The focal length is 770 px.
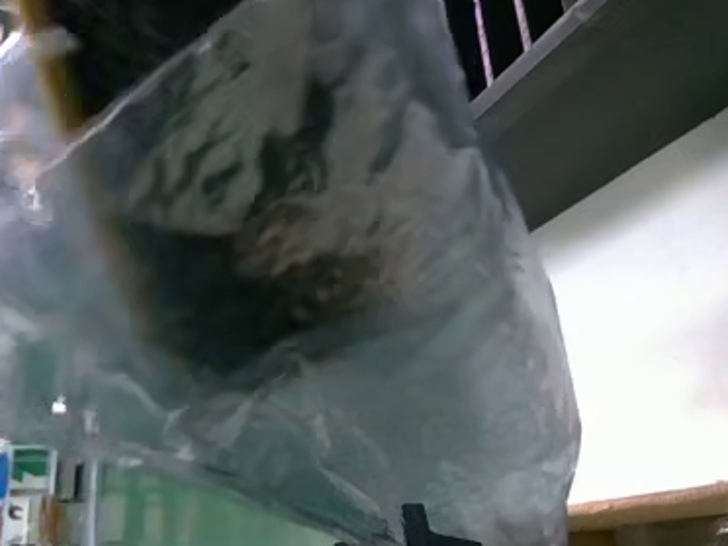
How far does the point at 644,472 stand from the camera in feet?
1.643

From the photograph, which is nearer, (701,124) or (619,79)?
(619,79)

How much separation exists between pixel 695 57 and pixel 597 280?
18.7cm

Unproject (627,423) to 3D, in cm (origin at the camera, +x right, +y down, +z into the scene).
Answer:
(17.8, 10.2, 52.0)

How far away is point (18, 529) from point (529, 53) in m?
6.608

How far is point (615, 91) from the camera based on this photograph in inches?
17.78

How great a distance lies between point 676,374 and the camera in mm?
489

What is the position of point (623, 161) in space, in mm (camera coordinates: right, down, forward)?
(182, -78, 534)

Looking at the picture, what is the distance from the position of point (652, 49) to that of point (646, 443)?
0.825ft

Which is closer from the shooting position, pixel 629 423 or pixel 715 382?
pixel 715 382

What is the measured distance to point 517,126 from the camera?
479 millimetres

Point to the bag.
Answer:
(241,273)

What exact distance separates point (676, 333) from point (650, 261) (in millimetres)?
54

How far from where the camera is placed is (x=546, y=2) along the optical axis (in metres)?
0.480

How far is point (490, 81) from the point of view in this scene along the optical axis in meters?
0.502

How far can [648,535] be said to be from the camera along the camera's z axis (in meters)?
0.477

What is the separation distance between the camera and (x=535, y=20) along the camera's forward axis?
1.555ft
